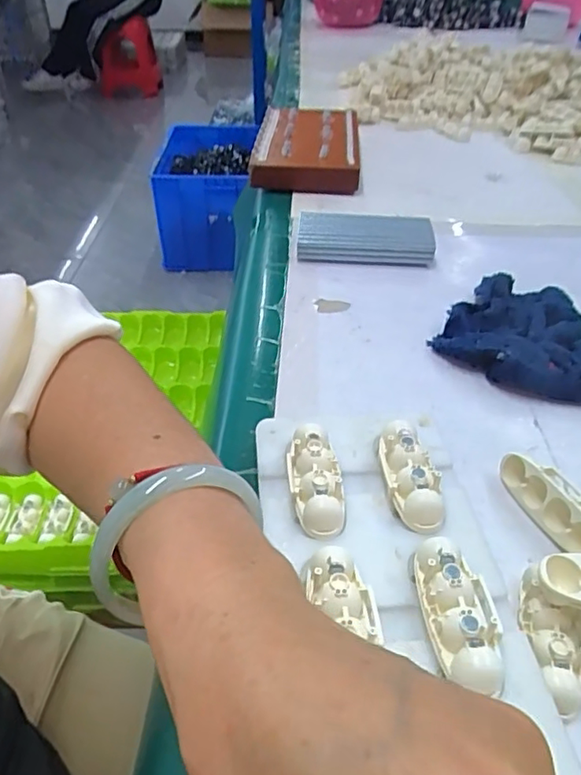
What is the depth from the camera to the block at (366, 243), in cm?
50.4
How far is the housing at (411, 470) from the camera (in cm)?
27.8
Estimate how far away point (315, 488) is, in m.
0.27
